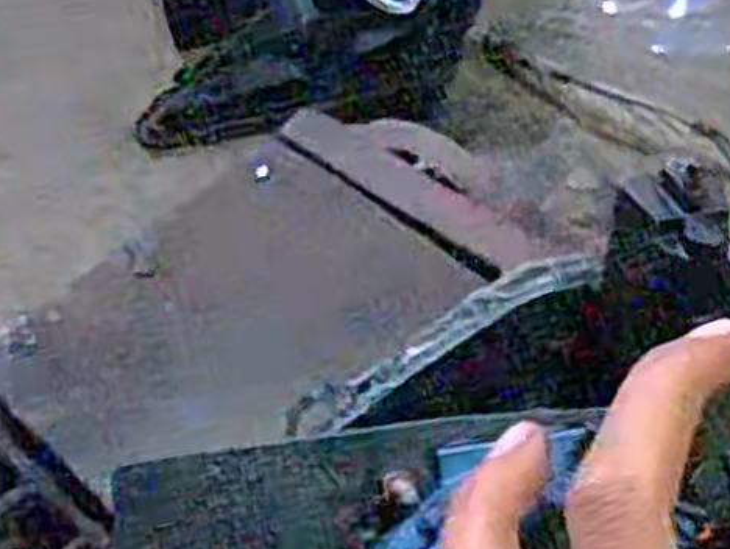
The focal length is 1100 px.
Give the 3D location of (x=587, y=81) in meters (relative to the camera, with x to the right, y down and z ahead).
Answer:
(0.183, -0.159, 0.891)

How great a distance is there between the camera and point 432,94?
2.959 ft

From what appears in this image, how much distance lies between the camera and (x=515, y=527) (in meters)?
0.201

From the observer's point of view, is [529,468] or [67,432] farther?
[67,432]

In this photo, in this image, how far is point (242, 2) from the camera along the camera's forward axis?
92.6cm

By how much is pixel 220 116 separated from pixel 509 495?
74.0 cm

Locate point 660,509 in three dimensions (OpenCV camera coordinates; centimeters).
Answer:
(4.8, 3.8, 18.0)

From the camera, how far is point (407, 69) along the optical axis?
0.902 meters

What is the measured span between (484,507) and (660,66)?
0.746 meters

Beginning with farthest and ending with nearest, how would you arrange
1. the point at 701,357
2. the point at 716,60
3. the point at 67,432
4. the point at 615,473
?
1. the point at 716,60
2. the point at 67,432
3. the point at 701,357
4. the point at 615,473

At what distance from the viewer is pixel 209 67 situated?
0.919 m

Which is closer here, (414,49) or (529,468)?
(529,468)

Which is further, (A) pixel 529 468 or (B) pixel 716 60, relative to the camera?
(B) pixel 716 60

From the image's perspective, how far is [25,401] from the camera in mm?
412

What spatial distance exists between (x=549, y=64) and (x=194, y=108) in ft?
0.970

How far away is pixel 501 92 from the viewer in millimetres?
899

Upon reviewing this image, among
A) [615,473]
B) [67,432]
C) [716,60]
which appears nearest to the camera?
[615,473]

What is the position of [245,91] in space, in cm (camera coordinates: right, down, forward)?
(-9.7, -14.9, 90.2)

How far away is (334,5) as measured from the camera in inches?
35.10

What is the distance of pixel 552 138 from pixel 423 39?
136mm

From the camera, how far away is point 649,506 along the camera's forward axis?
179mm

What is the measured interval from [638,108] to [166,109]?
0.388 m
